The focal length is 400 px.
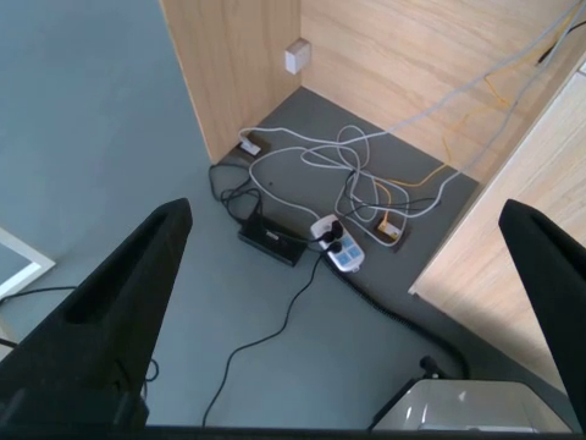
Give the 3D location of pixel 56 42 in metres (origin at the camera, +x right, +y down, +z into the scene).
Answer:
(-0.823, -0.621, 1.480)

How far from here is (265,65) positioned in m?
1.183

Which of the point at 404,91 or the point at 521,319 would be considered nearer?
the point at 521,319

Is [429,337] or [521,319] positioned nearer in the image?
[521,319]

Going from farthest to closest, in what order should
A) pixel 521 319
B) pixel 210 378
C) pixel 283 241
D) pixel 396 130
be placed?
1. pixel 396 130
2. pixel 283 241
3. pixel 210 378
4. pixel 521 319

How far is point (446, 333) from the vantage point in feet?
3.326

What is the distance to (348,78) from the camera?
1237 millimetres

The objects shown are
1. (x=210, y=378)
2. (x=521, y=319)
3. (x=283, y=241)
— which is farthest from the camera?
(x=283, y=241)

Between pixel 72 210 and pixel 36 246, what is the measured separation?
127 mm

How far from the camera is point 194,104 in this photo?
105.9 cm

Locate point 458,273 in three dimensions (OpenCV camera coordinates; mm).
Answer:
(355, 115, 844)

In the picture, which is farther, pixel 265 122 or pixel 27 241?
pixel 265 122

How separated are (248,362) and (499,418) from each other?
55.5cm

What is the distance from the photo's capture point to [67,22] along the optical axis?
153.4 cm

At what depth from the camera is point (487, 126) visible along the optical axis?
3.436ft

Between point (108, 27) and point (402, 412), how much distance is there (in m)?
1.579

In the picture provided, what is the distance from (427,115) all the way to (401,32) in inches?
9.59

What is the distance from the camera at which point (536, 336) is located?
2.763ft

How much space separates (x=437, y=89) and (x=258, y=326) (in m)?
0.781

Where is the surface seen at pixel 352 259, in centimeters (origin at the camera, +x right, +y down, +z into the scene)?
(16.2, 10.9, 109.2)

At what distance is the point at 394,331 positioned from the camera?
102.3 centimetres

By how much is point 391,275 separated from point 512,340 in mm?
328

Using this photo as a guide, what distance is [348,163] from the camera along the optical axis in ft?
4.044
